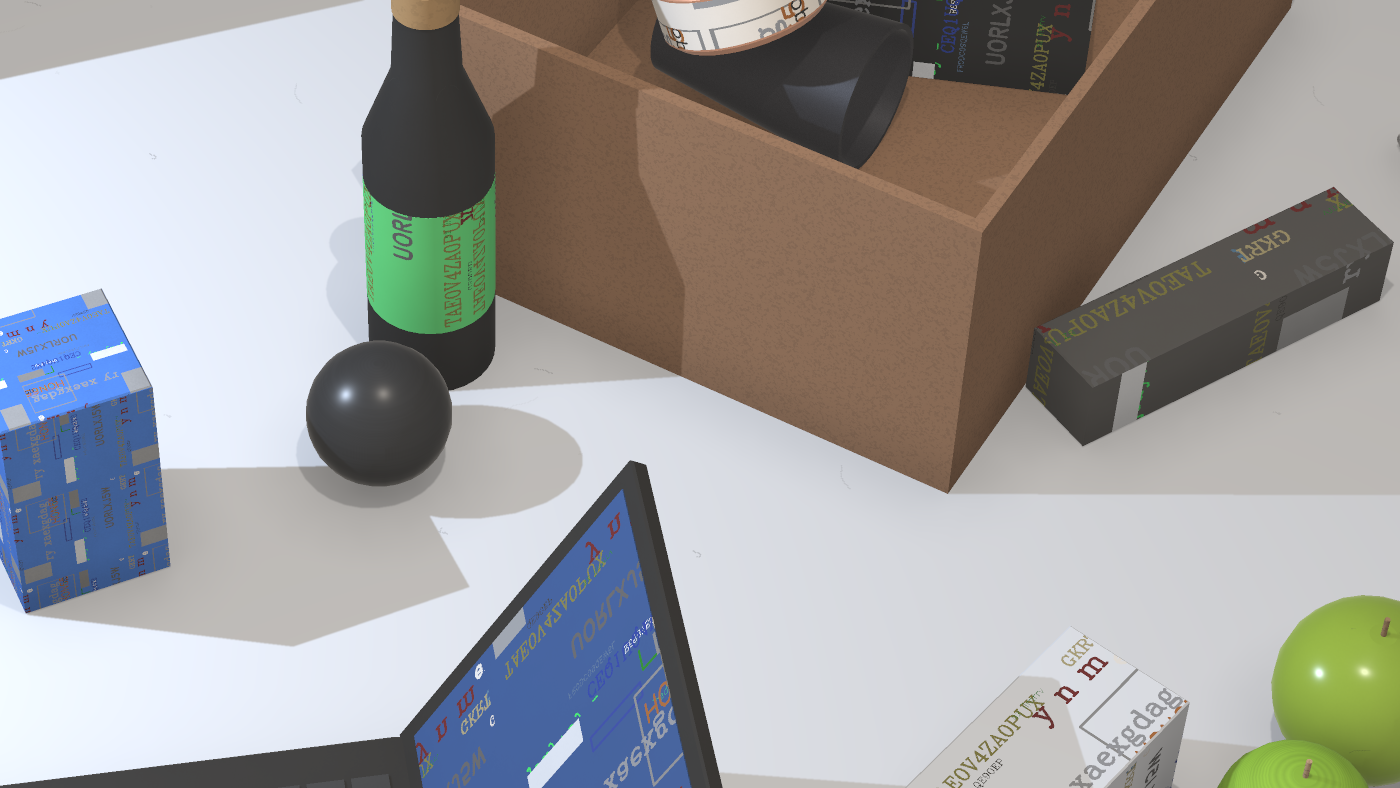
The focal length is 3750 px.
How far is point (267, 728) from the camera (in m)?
1.629
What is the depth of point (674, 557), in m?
1.704
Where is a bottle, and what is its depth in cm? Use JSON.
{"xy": [430, 198], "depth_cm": 167.4}
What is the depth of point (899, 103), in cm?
189.2
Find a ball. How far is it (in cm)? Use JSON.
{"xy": [379, 413], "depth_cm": 167.8}
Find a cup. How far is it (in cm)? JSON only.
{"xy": [809, 80], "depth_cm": 182.8}
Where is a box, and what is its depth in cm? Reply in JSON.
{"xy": [1207, 315], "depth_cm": 176.3}
